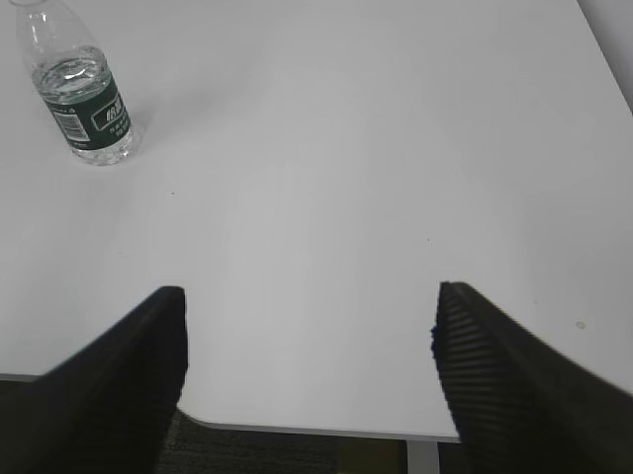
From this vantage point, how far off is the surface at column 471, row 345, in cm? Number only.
9.9
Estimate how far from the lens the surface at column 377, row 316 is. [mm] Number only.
369
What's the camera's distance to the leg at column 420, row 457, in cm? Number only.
37.1
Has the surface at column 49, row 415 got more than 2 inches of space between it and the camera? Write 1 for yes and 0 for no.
1
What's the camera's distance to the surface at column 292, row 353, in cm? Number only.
35.1
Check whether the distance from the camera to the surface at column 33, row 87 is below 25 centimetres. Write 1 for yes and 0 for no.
0
